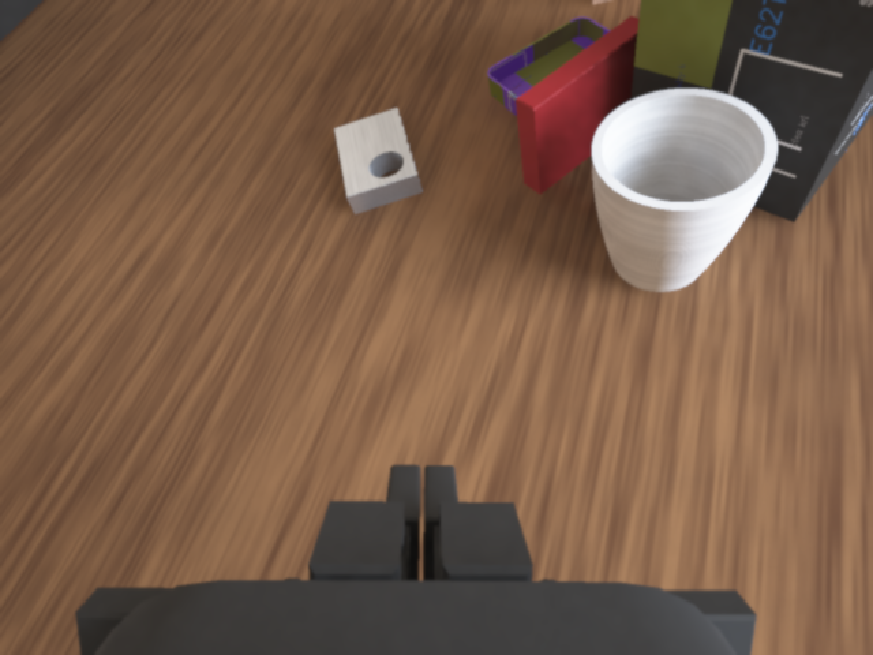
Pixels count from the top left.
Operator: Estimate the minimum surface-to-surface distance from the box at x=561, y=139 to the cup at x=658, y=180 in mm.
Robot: 43 millimetres
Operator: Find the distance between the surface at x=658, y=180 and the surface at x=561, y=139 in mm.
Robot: 59 millimetres
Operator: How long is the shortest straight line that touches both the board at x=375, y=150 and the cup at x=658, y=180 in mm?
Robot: 118 millimetres
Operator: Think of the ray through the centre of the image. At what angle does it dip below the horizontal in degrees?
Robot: 57 deg
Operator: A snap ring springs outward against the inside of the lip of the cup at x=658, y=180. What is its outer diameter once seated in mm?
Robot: 63 millimetres
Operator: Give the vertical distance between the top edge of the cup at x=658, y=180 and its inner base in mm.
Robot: 71 millimetres
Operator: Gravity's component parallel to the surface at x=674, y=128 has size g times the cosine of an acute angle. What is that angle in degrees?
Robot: 5 deg
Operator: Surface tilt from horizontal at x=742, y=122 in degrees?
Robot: 87 deg
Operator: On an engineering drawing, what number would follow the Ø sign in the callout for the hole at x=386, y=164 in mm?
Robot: 23 millimetres
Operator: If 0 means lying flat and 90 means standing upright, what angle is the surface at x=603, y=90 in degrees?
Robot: 90 deg
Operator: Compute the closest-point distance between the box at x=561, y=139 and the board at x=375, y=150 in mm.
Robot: 64 millimetres
